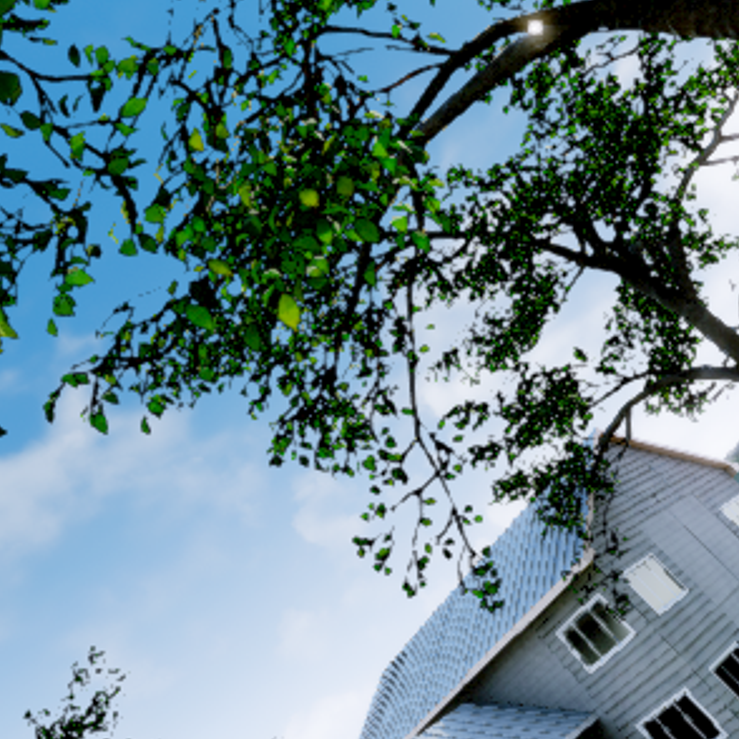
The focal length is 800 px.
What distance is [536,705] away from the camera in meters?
23.0

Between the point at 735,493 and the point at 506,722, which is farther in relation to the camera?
the point at 735,493

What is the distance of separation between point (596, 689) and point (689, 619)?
3.11 m

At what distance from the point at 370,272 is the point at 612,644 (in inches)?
724

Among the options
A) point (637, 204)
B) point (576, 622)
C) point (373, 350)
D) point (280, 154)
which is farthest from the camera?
point (576, 622)

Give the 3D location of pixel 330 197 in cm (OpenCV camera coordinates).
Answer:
(-32, -132, 640)

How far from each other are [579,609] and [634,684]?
2281mm

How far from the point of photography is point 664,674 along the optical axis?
66.6 ft

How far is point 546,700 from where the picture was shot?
22.8 meters

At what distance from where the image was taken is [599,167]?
1474 cm

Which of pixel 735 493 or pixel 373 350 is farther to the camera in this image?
pixel 735 493

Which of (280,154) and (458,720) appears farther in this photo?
(458,720)

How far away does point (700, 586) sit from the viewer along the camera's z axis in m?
22.7

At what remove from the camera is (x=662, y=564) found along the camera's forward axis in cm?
2263

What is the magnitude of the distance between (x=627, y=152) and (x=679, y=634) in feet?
42.0

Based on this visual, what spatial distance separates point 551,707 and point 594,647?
2.57 meters

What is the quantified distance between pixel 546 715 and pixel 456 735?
2.59 meters

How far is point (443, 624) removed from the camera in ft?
96.8

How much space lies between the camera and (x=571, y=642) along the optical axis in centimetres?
2208

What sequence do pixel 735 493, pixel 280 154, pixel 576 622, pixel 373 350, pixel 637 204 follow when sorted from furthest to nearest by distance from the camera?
1. pixel 735 493
2. pixel 576 622
3. pixel 637 204
4. pixel 373 350
5. pixel 280 154

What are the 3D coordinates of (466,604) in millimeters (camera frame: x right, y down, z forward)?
(3346, 8397, 28136)

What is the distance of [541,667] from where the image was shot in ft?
74.7

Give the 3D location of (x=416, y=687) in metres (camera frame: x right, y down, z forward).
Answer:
(1.59, 11.40, 28.08)
